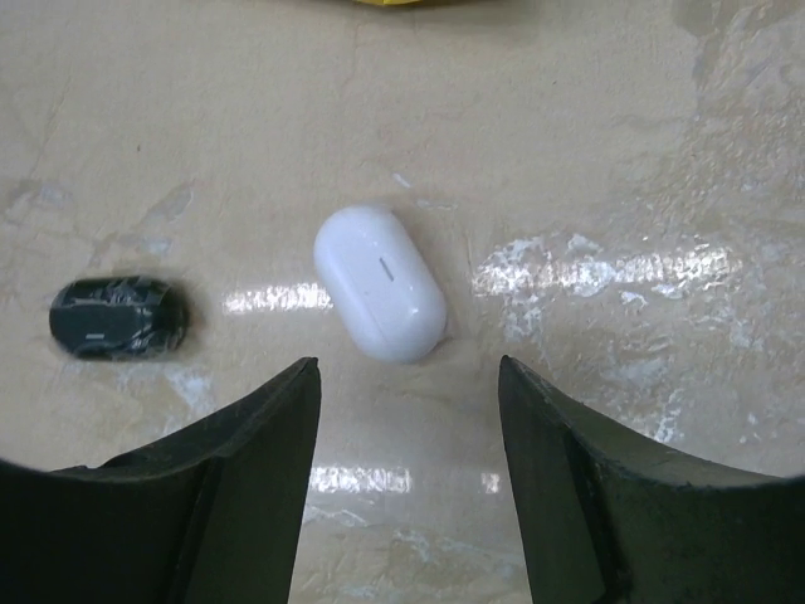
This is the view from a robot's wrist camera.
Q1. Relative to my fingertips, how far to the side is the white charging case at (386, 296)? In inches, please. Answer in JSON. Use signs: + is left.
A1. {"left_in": 0.3}

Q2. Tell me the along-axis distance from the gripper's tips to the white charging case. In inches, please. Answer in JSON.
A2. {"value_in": 1.6}

